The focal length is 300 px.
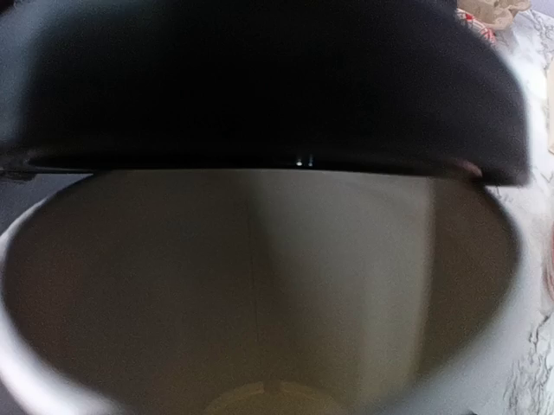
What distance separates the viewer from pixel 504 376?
134mm

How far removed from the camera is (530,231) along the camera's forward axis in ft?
0.563

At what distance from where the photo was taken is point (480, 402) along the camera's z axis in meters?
0.131

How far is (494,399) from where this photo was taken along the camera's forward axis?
0.422 ft
